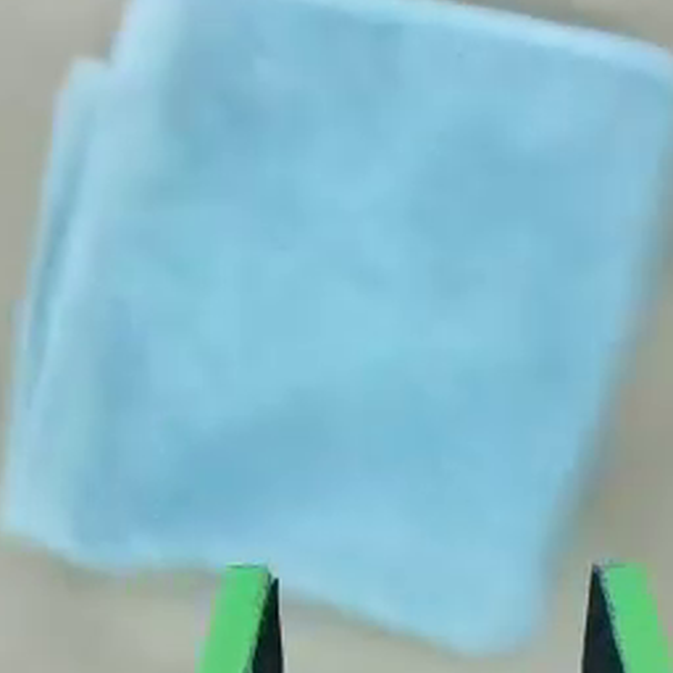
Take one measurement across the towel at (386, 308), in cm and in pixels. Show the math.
Real span ~ 18.8 cm
Edge pixels: (39, 228), (618, 362)
Span in pixels = sqrt((618 - 39)**2 + (362 - 228)**2) = 594 px
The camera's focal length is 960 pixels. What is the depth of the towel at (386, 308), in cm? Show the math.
Distance = focal length * real span / span in pixels = 960 * 18.8 / 594 = 30.4 cm
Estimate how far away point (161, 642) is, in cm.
31.3
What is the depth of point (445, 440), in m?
0.290
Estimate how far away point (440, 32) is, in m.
0.270
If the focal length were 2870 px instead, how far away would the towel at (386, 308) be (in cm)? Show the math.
Distance = focal length * real span / span in pixels = 2870 * 18.8 / 594 = 90.8 cm
